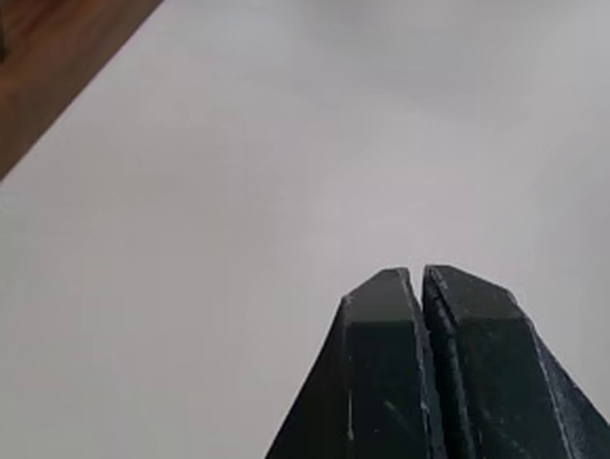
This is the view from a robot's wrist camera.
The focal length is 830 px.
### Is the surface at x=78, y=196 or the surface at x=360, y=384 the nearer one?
The surface at x=360, y=384

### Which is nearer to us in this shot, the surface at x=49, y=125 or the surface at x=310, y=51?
The surface at x=49, y=125

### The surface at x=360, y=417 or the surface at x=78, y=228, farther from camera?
The surface at x=78, y=228

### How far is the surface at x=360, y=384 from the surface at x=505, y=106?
~179 mm

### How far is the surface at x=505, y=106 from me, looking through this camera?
~235 mm

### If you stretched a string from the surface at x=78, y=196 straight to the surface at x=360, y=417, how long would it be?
~144 mm

